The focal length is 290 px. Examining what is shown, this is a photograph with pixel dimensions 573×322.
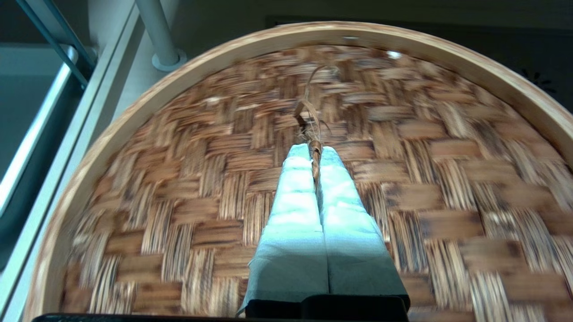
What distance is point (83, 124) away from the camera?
0.401 metres

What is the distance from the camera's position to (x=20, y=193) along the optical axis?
0.313m

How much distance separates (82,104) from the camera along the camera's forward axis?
41.7 cm

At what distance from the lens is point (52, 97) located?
393mm

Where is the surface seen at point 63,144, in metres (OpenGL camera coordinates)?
(-0.292, 0.027, -0.376)

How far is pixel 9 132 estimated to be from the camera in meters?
0.393

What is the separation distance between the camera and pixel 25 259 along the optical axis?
0.290 metres

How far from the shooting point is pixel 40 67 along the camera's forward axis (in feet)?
1.465

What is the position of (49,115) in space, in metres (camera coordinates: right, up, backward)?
(-0.315, 0.066, -0.380)

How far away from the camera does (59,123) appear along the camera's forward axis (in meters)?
0.392

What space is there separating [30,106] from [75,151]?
123 mm

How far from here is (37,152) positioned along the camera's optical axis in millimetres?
347

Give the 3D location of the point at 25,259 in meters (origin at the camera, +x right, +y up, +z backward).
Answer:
(-0.263, -0.095, -0.290)
